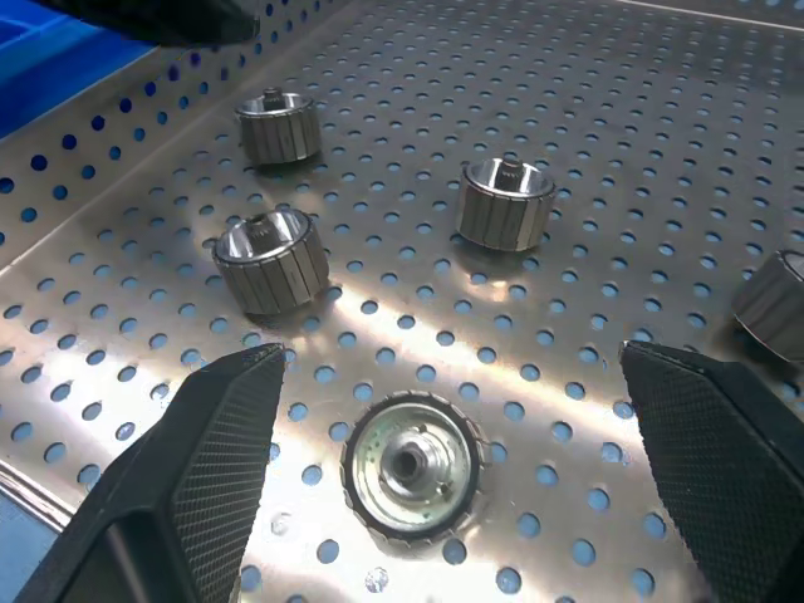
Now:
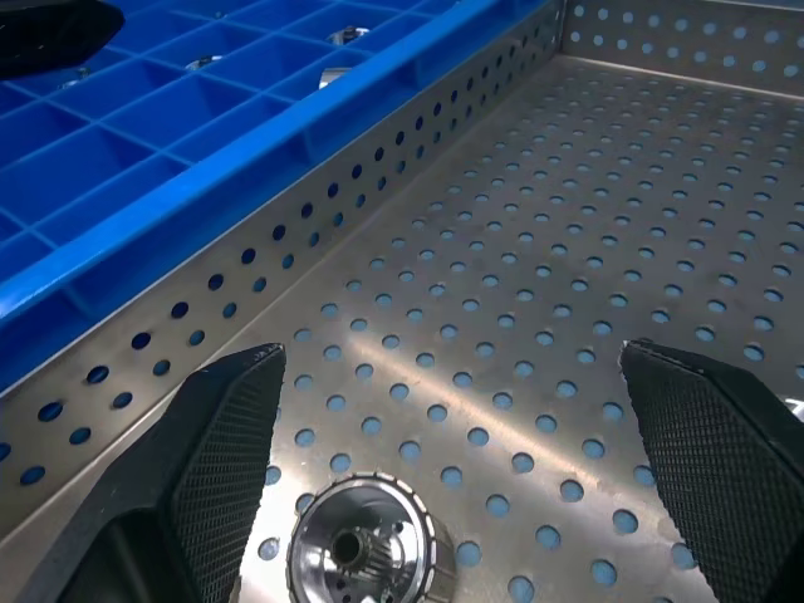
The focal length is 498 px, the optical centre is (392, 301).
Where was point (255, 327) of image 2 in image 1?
[161, 156]
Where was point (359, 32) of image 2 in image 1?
out of view
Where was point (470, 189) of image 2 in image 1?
[338, 54]
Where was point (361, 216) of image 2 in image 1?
[246, 75]
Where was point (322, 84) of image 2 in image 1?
out of view
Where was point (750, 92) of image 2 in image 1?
out of view
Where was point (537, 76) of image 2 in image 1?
out of view
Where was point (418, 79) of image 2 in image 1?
out of view
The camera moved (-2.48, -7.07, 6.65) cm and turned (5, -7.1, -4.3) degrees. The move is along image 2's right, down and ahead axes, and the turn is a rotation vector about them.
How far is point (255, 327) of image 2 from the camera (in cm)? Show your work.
In image 1: (161, 156)
Lens distortion: small
Without the rotation = (161, 156) rotated by (-5, 7.1, 4.3) degrees = (245, 194)
Parallax in y = 194 - 327 = -133 px
Pixels from centre = 194 - 301 = -107 px
Depth = (focal length × move down - pixels from centre × move ahead) / parallax = (498 × (-7.07) - (-107) × 6.65) / (-133) = (-3520.86 - (-711.55)) / (-133) = -2809.31 / (-133) = 21.1 cm
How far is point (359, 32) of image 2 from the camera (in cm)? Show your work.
In image 1: out of view, so can't triangulate
Depth ≈ 31.6 cm
